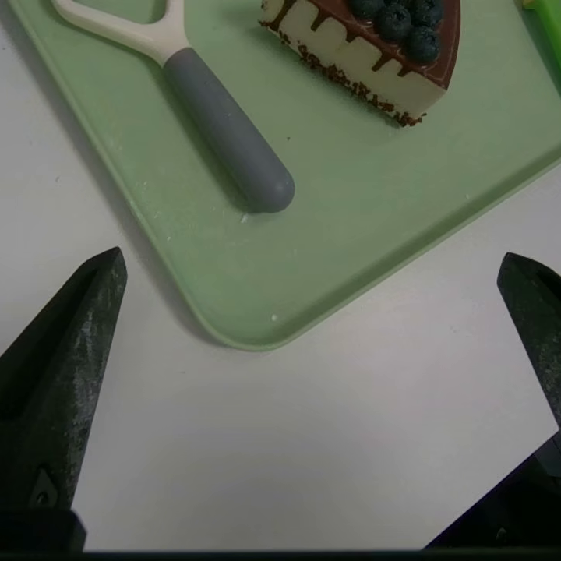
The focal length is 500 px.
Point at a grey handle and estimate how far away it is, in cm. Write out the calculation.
Pixel: (260, 174)
Edges: (172, 55), (285, 208)
Size in pixels = √((285 − 172)² + (208 − 55)²) = 190 px
True size ≈ 8.7 cm
Distance from the camera = focal length × true size / size in pixels = 500 × 8.7 / 190 = 22.9 cm
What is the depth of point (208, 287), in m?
0.243
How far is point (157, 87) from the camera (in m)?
0.240
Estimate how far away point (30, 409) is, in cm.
7.5
